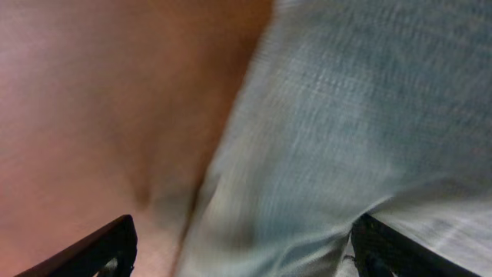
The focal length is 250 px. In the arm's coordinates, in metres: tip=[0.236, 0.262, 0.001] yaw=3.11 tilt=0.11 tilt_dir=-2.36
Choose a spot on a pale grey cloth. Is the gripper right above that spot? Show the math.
Pale grey cloth: at (359, 127)
Spot straight below the gripper: (242, 209)
Offset right in the picture ≈ 0.045 m
Offset up in the picture ≈ 0.036 m
Picture right, in the arm's axes = (cos(yaw), sin(yaw)) = (cos(3.11), sin(3.11)) = (-1.000, 0.032)
Picture up, in the arm's axes = (-sin(yaw), cos(yaw)) = (-0.032, -1.000)
Move = offset right * picture right + offset up * picture up = 0.045 * (-1.000, 0.032) + 0.036 * (-0.032, -1.000) = (-0.046, -0.035) m
New position = tip + move = (0.236, 0.262) + (-0.046, -0.035) = (0.190, 0.227) m
Distance to move = sqrt((-0.046)^2 + (-0.035)^2) = 0.058 m
Lined up (within 0.02 m)? 0.058 >= 0.02, so no
